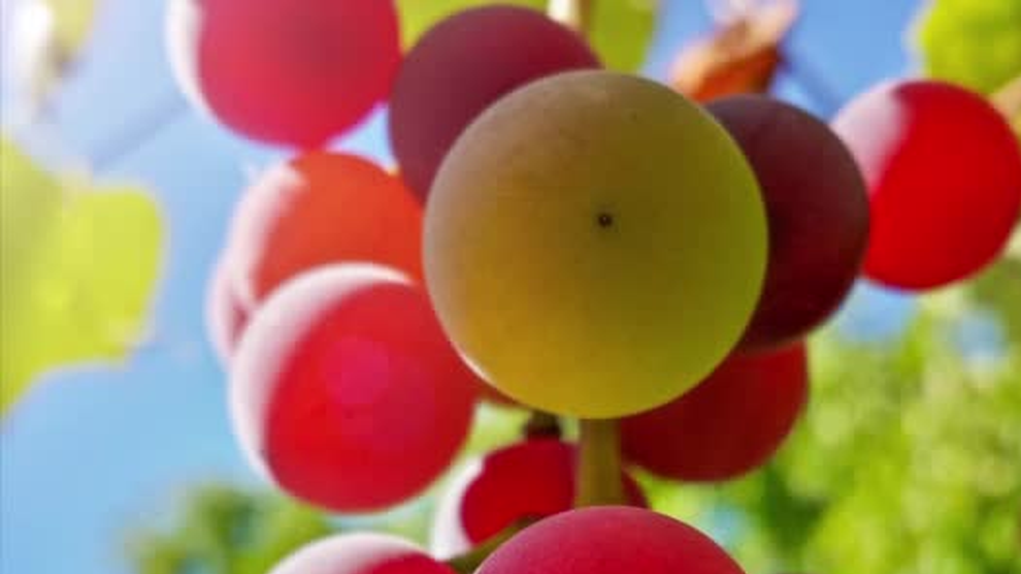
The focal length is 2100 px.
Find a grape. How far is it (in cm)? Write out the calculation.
Pixel: (594, 243)
Opposite edges: (591, 414), (598, 72)
Size in the image = sqrt((598 - 591)^2 + (414 - 72)^2) = 342 px
Real size: about 1.9 cm
Depth = focal length * real size / size in the image = 2100 * 1.9 / 342 = 11.7 cm
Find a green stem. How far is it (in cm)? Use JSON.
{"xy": [598, 464], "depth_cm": 12.5}
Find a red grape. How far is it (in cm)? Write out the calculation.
Pixel: (800, 214)
Opposite edges: (785, 103), (814, 326)
Size in the image = sqrt((814 - 785)^2 + (326 - 103)^2) = 225 px
Real size: about 1.5 cm
Depth = focal length * real size / size in the image = 2100 * 1.5 / 225 = 14.0 cm
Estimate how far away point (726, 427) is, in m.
0.146
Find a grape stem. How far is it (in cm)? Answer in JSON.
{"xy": [486, 549], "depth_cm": 12.8}
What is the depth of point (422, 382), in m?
0.140
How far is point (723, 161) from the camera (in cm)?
12.0
